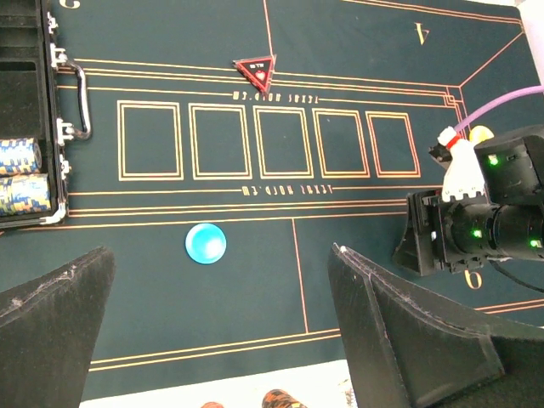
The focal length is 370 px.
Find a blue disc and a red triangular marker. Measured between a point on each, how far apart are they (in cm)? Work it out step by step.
Blue disc: at (206, 241), depth ≈ 45.7 cm
Red triangular marker: at (256, 68), depth ≈ 53.2 cm
Difference across the image ≈ 25.3 cm
Depth difference = 53.2 − 45.7 = 7.5 cm
Straight-line distance = √(difference across the image² + depth difference²) = √(25.3² + 7.5²) = 26.4 cm
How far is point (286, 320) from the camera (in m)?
0.464
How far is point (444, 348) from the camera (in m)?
0.070
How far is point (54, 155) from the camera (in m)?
0.402
